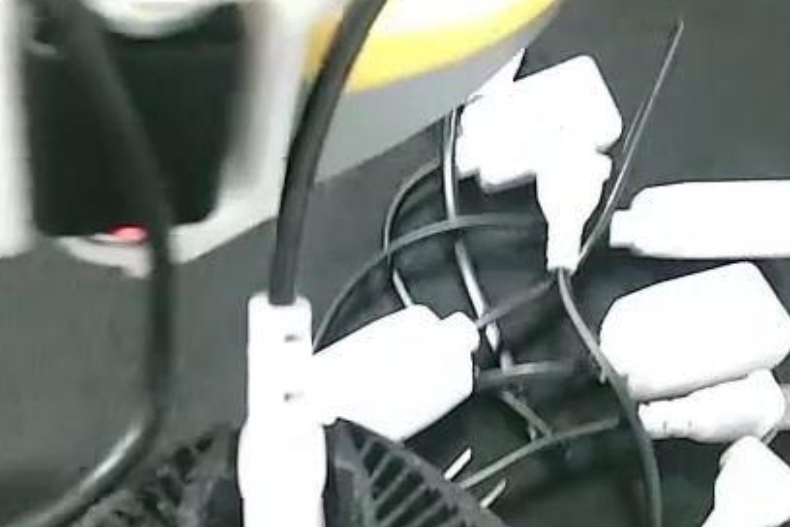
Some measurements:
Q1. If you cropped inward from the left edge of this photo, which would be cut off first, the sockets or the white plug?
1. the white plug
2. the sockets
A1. 1

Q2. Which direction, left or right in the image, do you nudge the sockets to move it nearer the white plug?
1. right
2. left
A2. 2

